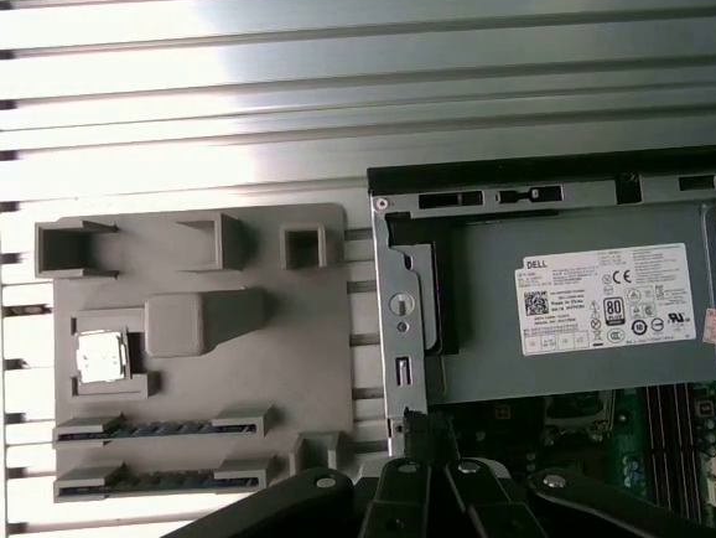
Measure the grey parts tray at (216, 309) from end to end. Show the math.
True span ≈ 21.5 cm
Opposite edges: (56, 359), (348, 342)
Span in the image = √((348 - 56)² + (359 - 342)²) = 292 px
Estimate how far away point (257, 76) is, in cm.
38.0
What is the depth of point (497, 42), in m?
0.384
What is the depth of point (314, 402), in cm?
36.0
